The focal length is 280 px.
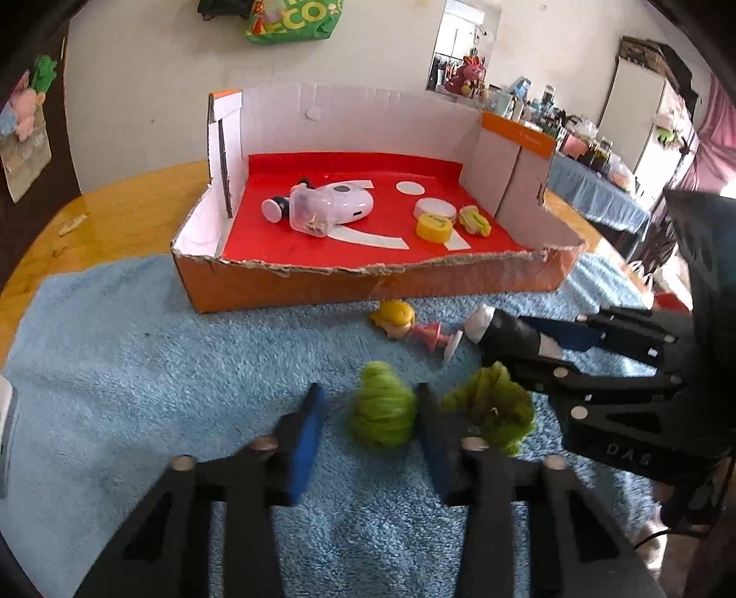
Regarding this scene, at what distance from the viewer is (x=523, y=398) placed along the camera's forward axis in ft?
0.358

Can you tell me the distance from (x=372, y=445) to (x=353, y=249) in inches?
5.22

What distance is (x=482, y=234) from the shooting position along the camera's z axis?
230 mm

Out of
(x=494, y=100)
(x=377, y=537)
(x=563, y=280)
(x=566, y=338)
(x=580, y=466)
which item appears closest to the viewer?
(x=377, y=537)

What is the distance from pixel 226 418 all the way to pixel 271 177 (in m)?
0.258

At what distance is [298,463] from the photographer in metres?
0.076

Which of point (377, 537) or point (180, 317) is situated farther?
point (180, 317)

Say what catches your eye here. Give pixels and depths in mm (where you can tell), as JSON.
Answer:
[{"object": "blonde doll", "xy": [409, 326], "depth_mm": 147}, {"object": "blue towel", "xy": [137, 368], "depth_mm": 116}, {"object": "open orange cardboard box", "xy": [321, 280]}, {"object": "round wooden table", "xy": [115, 207]}, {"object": "yellow disc", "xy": [434, 228], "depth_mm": 211}]

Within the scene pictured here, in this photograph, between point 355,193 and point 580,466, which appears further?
point 355,193

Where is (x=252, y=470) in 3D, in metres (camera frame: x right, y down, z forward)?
(-0.032, 0.042, 0.066)

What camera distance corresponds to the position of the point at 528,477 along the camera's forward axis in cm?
6.4

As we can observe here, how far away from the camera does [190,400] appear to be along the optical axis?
4.47 inches

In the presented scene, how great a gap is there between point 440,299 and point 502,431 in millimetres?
96

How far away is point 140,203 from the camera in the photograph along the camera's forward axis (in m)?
0.241

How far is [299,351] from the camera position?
0.464 ft

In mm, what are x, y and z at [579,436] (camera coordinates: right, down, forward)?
(77, 43, 75)

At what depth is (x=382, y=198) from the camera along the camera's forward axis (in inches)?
10.38

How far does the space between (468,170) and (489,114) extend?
0.276 feet
